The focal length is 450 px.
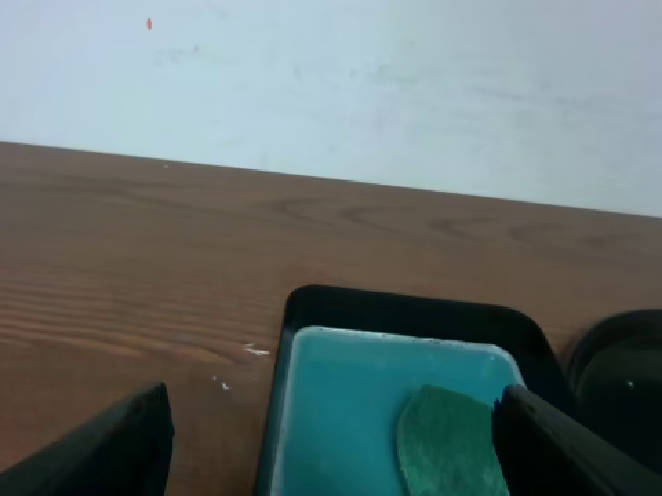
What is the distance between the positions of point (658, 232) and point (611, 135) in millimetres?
151

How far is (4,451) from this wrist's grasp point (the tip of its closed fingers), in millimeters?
240

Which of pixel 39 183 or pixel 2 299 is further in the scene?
pixel 39 183

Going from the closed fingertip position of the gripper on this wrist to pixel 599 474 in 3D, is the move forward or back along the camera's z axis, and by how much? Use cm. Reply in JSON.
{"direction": "back", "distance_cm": 3.4}

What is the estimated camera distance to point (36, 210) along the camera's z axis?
17.79 inches

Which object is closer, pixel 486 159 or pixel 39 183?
pixel 39 183

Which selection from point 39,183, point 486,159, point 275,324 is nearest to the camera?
point 275,324

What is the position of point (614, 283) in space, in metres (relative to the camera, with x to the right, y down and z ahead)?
(0.306, 0.038, 0.477)

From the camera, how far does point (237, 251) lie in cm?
43.6

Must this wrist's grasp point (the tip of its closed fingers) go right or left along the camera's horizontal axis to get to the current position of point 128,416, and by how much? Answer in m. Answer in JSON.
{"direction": "left", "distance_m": 0.036}

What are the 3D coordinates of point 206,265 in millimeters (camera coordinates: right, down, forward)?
(-114, 16, 409)

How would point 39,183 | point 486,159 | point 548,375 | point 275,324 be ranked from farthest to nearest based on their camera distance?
point 486,159 > point 39,183 > point 275,324 > point 548,375

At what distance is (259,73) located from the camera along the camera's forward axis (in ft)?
1.776

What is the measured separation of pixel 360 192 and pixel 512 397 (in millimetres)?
513

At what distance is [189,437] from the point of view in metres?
0.261

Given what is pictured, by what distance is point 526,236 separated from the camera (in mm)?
543

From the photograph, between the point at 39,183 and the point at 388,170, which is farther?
the point at 388,170

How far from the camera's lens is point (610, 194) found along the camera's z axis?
63.5 centimetres

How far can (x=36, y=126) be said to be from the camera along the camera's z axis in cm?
57.3

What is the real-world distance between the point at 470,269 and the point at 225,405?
28.9 centimetres

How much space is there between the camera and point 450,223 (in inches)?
21.51

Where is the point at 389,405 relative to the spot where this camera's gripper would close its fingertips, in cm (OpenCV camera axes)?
(3.8, 6.9, 19.4)

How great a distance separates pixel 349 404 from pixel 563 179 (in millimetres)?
498

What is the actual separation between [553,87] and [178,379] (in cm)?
54.4

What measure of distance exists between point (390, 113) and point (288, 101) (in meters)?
0.130

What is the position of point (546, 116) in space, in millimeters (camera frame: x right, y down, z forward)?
(280, -171, 575)

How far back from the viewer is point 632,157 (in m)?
0.608
